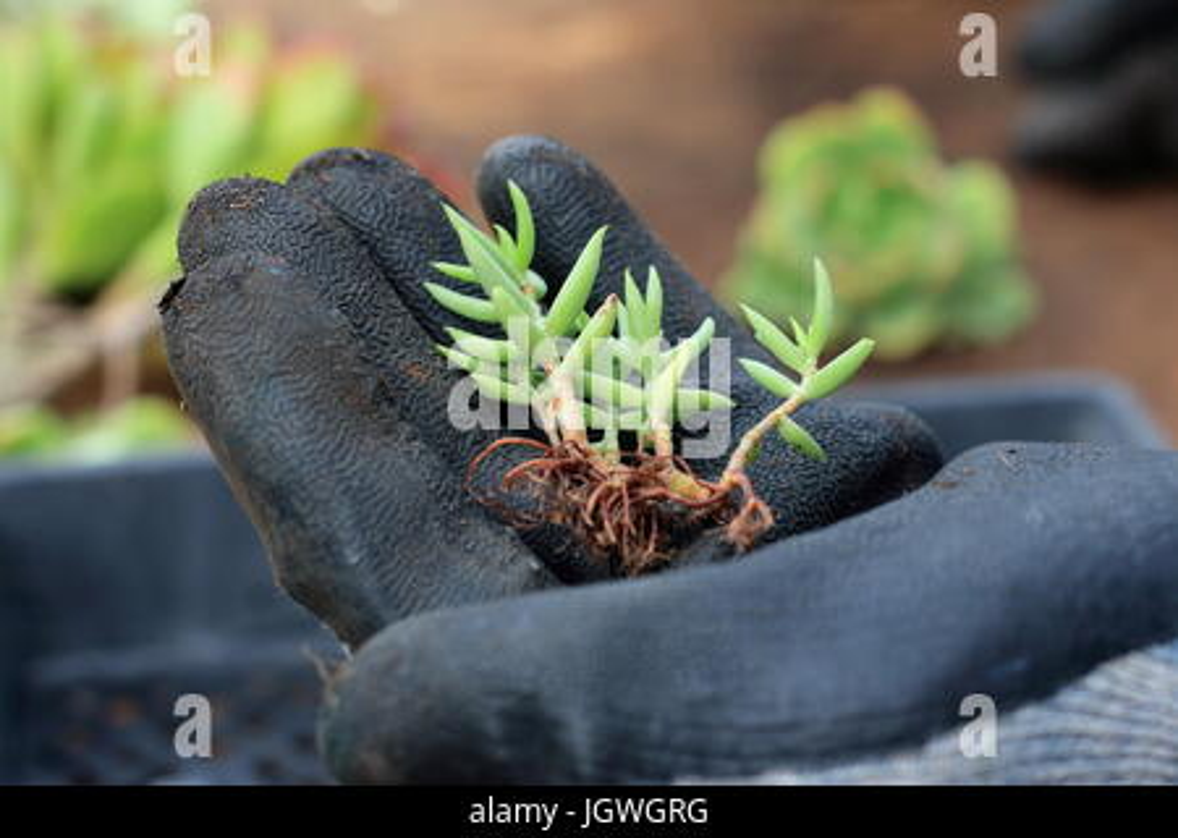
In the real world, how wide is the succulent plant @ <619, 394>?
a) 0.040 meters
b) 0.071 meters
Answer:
b
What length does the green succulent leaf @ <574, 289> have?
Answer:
0.020 meters
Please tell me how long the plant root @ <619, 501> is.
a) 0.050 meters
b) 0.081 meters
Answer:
a
